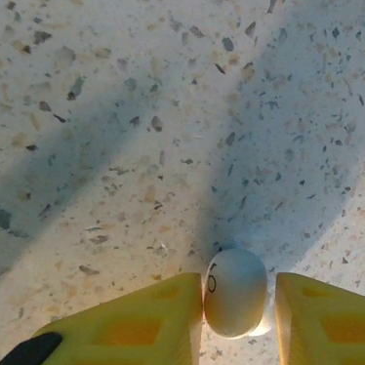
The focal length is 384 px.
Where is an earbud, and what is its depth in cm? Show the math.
Position in the image: (233, 293)
Endpoints: (234, 247), (239, 337)
Size in the image = √((239 − 234)² + (337 − 247)²) = 90 px
Physical size ≈ 2.1 cm
Distance = focal length × physical size / size in the image = 384 × 2.1 / 90 = 9.0 cm
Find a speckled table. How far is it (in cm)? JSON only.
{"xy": [115, 60], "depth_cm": 7.6}
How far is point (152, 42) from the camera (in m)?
0.079
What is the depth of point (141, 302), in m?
0.074
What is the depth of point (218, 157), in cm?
9.3
